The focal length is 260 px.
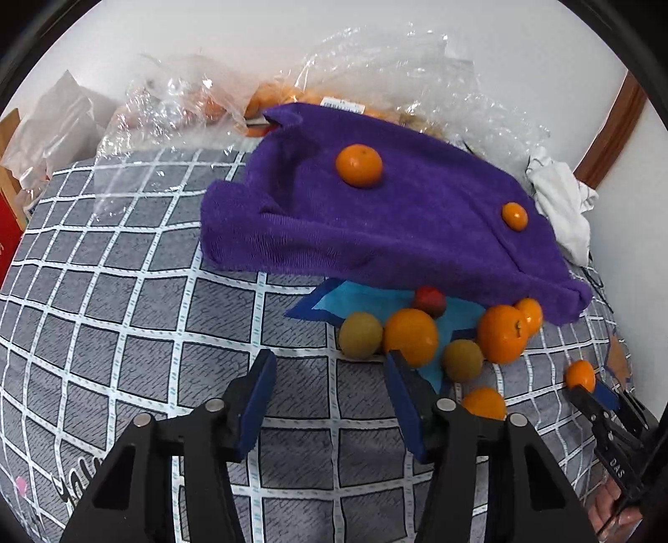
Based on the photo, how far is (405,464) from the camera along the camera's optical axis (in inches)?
4.43

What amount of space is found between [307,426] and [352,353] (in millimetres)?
45

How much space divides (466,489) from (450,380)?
0.116 m

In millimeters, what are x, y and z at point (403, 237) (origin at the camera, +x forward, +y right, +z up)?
(195, 58, 41)

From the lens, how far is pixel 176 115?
0.186 meters

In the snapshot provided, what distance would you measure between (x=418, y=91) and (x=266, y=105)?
0.747 ft

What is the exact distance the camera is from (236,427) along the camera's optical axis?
6.7 centimetres

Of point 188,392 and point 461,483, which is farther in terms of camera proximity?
point 188,392

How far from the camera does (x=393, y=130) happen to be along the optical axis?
0.835 ft

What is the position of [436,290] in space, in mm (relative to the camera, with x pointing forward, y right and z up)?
(154, 67, -1)

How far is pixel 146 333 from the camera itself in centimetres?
11.8

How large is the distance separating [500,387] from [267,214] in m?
0.194

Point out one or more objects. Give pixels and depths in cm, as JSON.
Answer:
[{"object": "checked grey blanket", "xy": [125, 318], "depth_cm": 11.9}, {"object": "purple towel", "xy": [397, 217], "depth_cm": 20.5}, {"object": "small red fruit", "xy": [429, 301], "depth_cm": 15.0}]

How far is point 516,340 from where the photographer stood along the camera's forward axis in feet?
0.447

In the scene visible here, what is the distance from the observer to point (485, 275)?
157 millimetres

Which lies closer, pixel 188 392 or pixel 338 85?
pixel 188 392

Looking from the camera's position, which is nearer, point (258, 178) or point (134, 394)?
point (134, 394)

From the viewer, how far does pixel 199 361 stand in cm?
11.7
